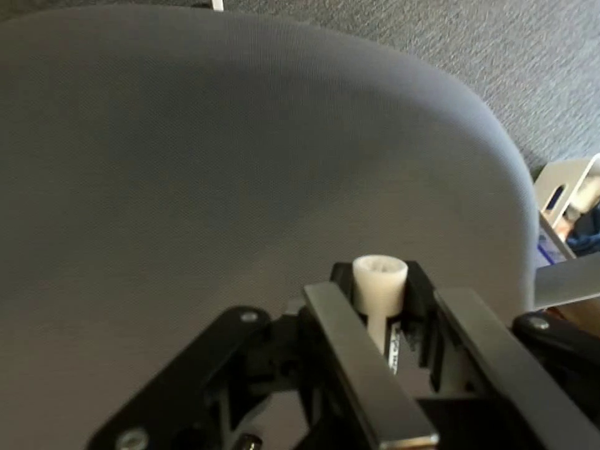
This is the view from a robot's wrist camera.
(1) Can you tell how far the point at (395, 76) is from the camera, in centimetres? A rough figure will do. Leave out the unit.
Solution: 34
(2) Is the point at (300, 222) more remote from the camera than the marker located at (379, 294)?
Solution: yep
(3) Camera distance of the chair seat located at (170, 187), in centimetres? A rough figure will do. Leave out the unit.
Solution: 30
